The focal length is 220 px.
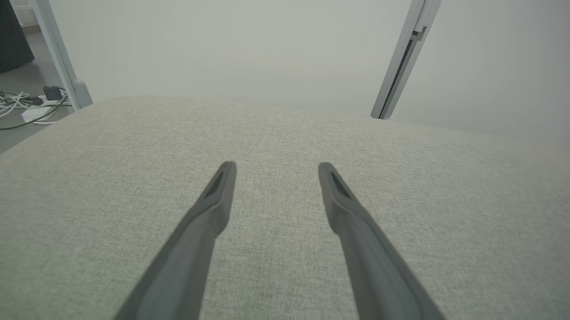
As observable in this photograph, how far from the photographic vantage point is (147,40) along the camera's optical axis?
613 millimetres

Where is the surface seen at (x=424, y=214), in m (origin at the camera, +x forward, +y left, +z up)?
(0.200, -0.130, -0.057)

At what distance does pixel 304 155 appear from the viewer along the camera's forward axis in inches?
10.18

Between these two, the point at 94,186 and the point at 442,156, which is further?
the point at 442,156

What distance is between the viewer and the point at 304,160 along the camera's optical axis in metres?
0.25

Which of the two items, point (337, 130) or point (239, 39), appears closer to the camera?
point (337, 130)

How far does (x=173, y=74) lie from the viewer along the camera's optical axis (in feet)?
2.19

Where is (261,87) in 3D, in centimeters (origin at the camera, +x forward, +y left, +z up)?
(66.6, 7.0, 20.3)

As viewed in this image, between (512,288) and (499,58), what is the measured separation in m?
0.68

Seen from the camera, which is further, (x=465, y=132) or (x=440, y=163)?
(x=465, y=132)

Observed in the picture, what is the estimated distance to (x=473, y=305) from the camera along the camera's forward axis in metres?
0.14

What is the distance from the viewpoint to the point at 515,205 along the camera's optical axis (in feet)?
0.72

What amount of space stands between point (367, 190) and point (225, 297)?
0.512 feet

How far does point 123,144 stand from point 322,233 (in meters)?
0.24

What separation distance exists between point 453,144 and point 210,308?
1.209ft

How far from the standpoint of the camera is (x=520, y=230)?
0.19 metres

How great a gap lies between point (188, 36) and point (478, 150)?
2.304ft

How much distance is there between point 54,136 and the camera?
265mm

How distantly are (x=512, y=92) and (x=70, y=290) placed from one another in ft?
3.15

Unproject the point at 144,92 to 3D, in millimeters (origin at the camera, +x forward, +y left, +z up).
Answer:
(720, 469, 207)

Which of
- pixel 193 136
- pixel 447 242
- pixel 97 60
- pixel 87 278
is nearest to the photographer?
pixel 87 278

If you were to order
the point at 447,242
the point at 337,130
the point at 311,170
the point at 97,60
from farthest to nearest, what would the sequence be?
the point at 97,60, the point at 337,130, the point at 311,170, the point at 447,242

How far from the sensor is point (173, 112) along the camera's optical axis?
1.092 feet
